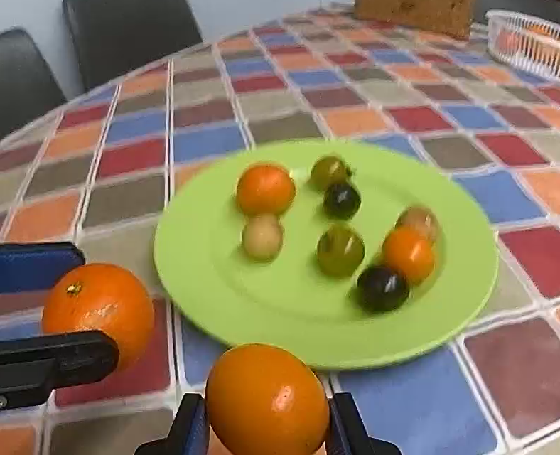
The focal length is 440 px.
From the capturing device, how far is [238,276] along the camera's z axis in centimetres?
26.5

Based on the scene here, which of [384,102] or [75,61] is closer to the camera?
[384,102]

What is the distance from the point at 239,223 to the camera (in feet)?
1.00

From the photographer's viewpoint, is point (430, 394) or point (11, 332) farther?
point (11, 332)

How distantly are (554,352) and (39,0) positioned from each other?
1.19 meters

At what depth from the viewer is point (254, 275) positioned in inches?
10.49

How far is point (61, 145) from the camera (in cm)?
45.1

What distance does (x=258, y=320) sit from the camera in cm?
22.5

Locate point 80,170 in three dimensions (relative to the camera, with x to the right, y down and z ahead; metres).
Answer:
(-0.194, -0.061, 0.398)

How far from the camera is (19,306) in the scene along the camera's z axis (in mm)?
257

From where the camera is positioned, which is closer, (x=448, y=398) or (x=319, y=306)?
(x=448, y=398)

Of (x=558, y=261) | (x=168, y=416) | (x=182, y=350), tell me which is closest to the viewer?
(x=168, y=416)

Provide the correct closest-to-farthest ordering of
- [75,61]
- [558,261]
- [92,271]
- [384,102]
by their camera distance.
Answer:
[92,271] < [558,261] < [384,102] < [75,61]

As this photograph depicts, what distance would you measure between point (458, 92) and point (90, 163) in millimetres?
456

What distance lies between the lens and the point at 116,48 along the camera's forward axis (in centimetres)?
101.3

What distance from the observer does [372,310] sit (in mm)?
236

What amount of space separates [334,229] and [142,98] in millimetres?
393

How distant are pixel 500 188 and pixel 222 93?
34.3 centimetres

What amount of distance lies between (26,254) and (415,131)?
0.39 m

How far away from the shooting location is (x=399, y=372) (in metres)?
0.21

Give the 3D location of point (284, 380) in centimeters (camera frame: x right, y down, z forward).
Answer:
(0.1, 3.9, 10.7)

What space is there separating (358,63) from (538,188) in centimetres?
35.9

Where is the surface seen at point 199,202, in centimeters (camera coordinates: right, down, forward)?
(-5.7, -1.8, 30.9)
